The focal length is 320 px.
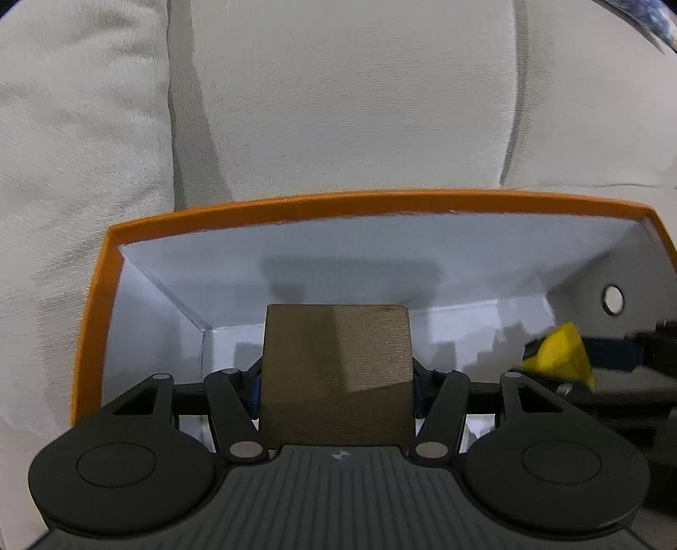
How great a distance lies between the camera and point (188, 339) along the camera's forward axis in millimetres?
164

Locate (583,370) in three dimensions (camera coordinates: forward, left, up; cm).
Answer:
(12.5, -12.7, -4.7)

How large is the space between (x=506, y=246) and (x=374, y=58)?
0.193 metres

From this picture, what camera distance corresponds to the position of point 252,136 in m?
0.245

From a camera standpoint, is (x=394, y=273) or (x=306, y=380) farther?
(x=394, y=273)

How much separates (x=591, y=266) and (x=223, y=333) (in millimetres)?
262

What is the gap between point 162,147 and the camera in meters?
0.155

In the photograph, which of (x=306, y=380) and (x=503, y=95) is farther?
(x=503, y=95)

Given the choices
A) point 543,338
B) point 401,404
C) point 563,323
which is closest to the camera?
point 401,404

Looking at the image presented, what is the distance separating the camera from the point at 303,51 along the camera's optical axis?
0.205 metres

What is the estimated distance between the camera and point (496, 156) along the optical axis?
0.965 ft

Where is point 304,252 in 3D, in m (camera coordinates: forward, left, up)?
(0.126, 0.015, 0.012)

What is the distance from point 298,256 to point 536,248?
12.4cm

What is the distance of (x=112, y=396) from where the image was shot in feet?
0.286

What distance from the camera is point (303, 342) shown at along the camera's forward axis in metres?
0.110

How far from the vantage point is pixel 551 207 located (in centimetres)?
11.5

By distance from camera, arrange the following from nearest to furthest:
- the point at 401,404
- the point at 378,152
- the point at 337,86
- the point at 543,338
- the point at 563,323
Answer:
the point at 401,404 → the point at 543,338 → the point at 563,323 → the point at 337,86 → the point at 378,152

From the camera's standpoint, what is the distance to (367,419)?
0.102 meters

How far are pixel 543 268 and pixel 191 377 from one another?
0.222 metres

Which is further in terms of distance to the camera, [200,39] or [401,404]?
[200,39]

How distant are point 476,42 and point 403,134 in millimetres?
123

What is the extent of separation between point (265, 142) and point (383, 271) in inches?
6.92

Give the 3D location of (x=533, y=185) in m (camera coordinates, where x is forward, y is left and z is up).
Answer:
(0.321, -0.234, 0.117)
